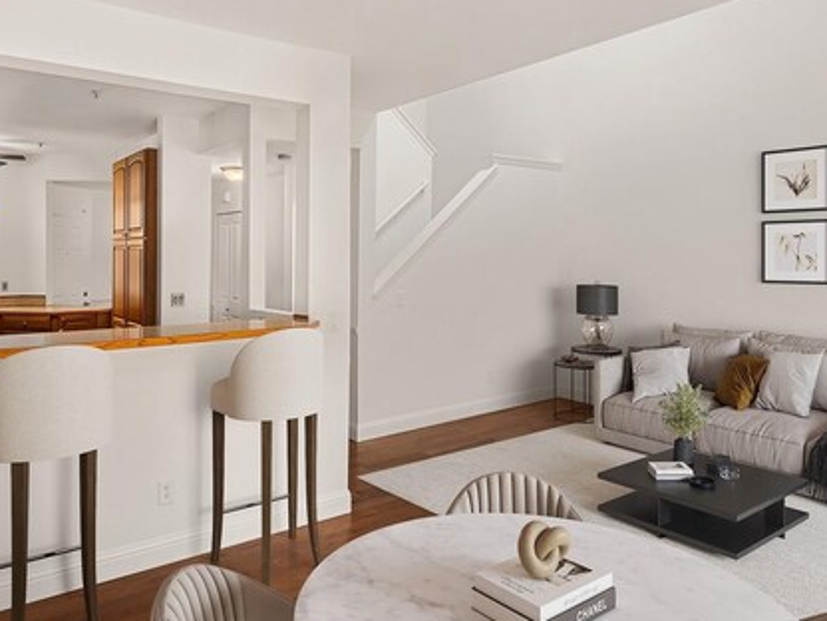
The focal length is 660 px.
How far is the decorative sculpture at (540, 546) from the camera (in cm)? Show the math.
Edges: (542, 520), (542, 579)
True size ≈ 11.8 cm
Apparent size = 579 - 520 = 59 px
Depth = focal length × true size / apparent size = 660 × 11.8 / 59 = 132.0 cm
